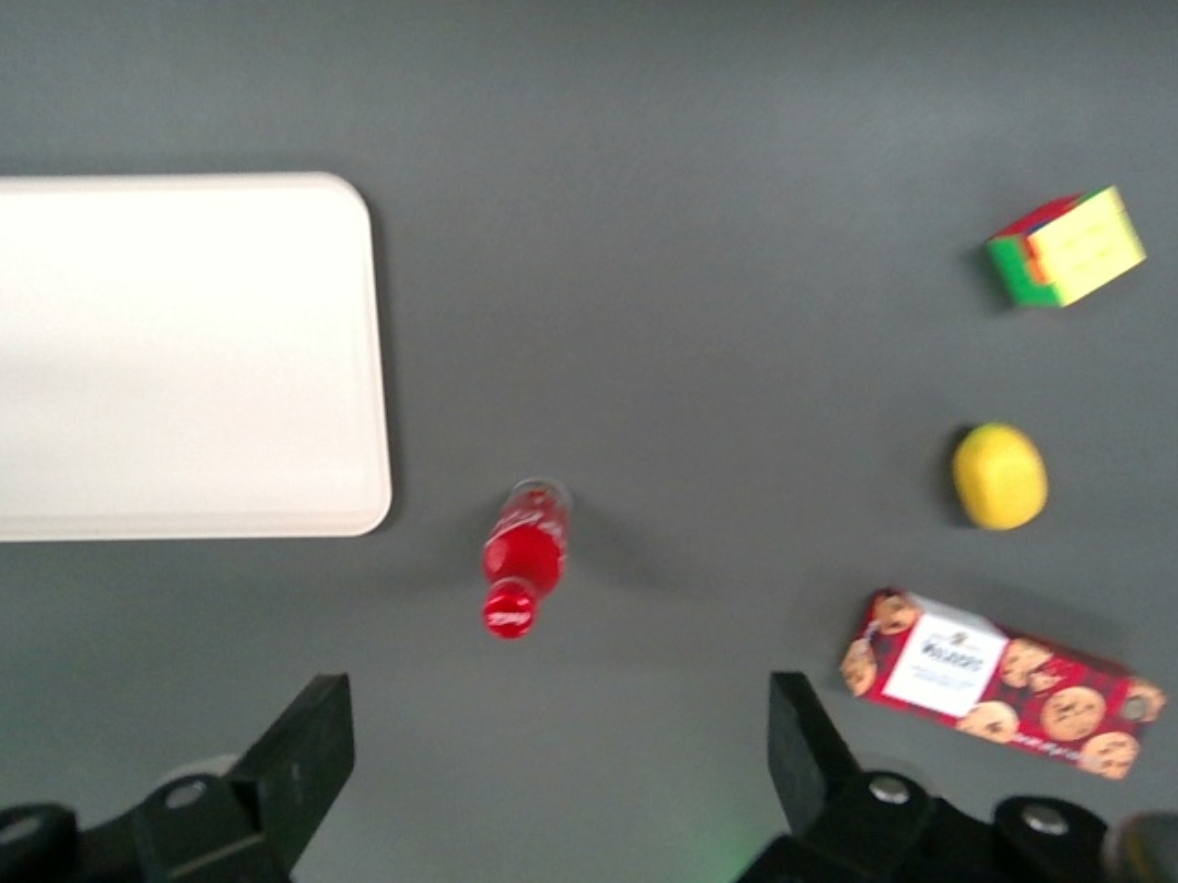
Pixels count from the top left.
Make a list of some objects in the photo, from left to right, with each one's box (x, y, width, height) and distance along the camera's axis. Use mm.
white tray: [0, 175, 392, 366], 531 mm
red soda bottle: [482, 478, 89, 160], 419 mm
red cookie box: [841, 589, 324, 191], 547 mm
yellow lemon: [952, 423, 95, 107], 509 mm
colorful puzzle cube: [987, 188, 158, 119], 469 mm

